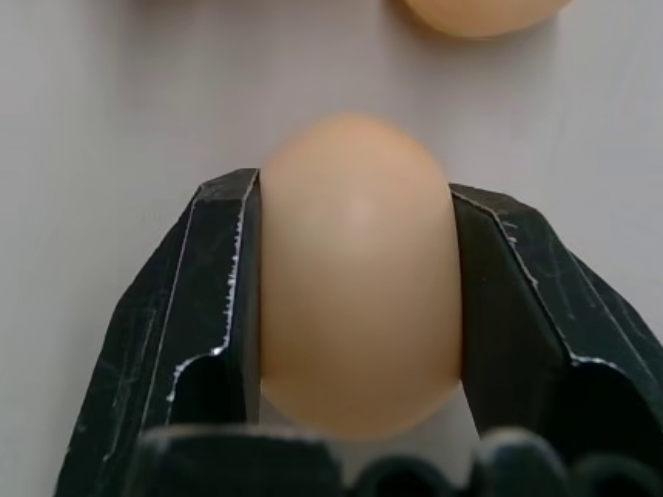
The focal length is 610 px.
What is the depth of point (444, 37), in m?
0.132
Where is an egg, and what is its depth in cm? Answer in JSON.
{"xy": [361, 292], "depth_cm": 7.9}
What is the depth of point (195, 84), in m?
0.118
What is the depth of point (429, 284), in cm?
8.2
